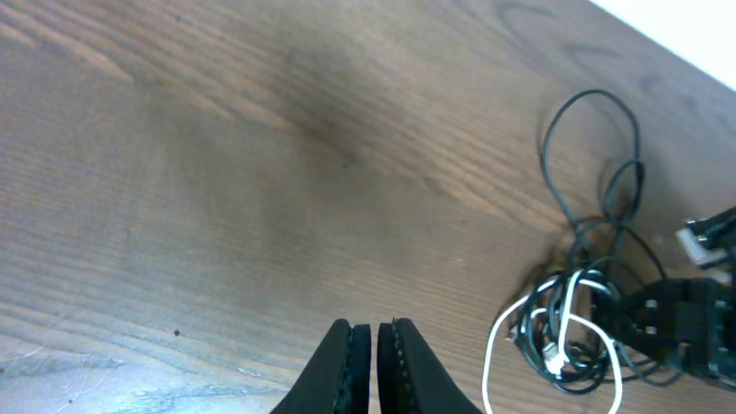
closer to viewer the spot at (313, 120) vs the spot at (199, 376) - The spot at (199, 376).
the spot at (656, 158) distance from lens - 472 mm.
the spot at (22, 237) or the spot at (560, 148) farther away - The spot at (560, 148).
the spot at (354, 261) depth (from camera) - 297 mm.
the spot at (528, 385) camera distance - 330 mm.
distance between the spot at (656, 158) and the spot at (199, 376) - 556 mm.
distance from the spot at (354, 261) to the spot at (22, 237) - 213 mm.
